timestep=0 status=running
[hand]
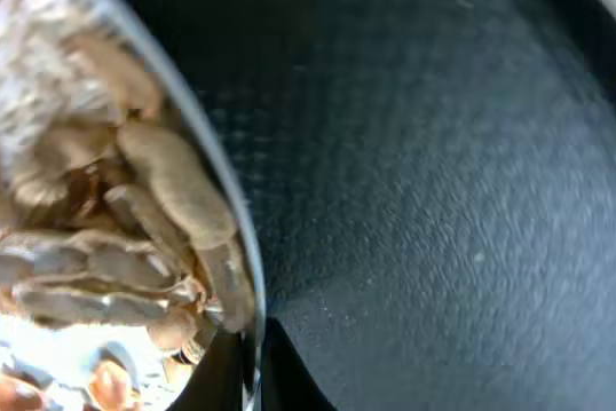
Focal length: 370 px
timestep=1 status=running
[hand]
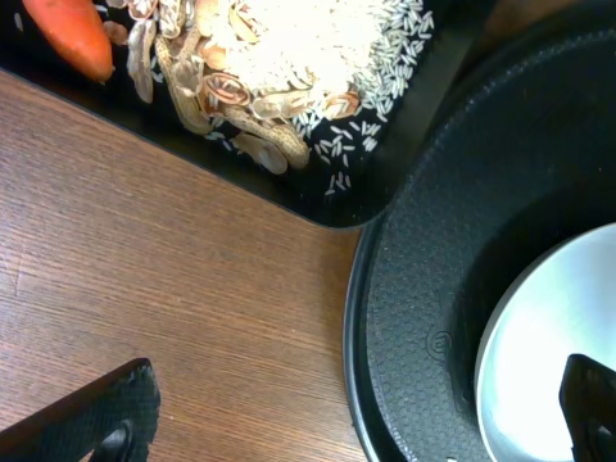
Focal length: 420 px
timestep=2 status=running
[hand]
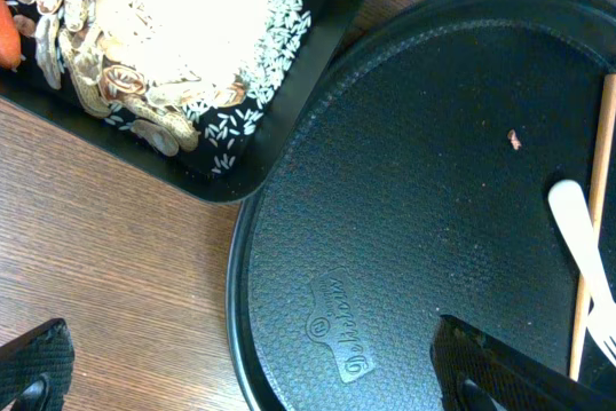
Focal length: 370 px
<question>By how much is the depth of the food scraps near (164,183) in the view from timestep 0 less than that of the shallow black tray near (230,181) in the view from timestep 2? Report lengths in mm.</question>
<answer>122 millimetres</answer>
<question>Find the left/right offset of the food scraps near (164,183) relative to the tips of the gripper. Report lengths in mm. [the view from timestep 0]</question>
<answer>19 millimetres to the left</answer>
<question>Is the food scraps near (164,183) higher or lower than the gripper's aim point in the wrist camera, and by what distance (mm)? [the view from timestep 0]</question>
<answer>41 millimetres up</answer>
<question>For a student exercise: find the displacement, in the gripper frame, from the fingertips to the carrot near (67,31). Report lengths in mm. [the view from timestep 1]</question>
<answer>116 millimetres to the left, 72 millimetres up and 110 millimetres forward</answer>
